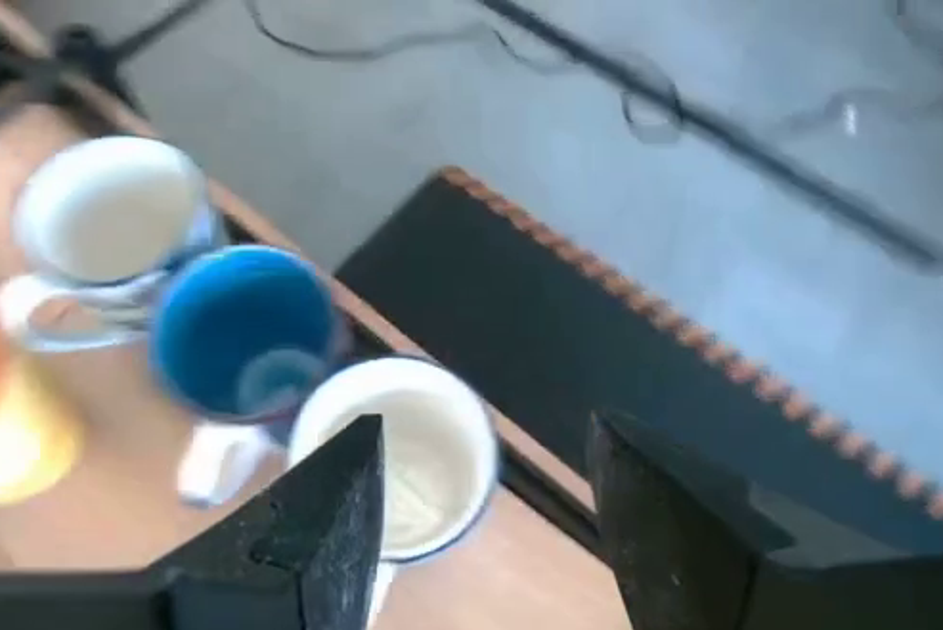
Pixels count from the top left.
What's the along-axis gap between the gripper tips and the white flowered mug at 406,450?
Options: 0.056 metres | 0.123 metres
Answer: 0.123 metres
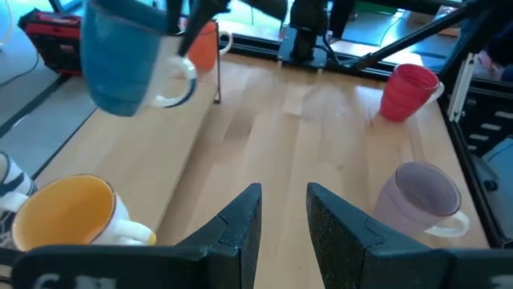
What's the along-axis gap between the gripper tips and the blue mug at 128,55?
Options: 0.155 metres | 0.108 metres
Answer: 0.155 metres
